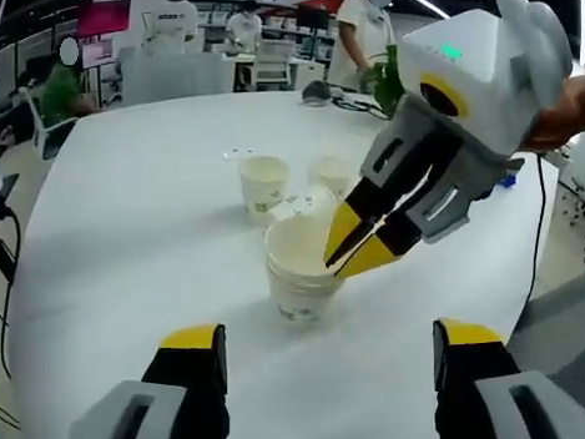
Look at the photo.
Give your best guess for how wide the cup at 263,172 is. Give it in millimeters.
The breadth of the cup at 263,172 is about 60 mm.

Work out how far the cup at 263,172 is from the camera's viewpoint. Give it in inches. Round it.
From the viewpoint of this photo, the cup at 263,172 is 14 in away.

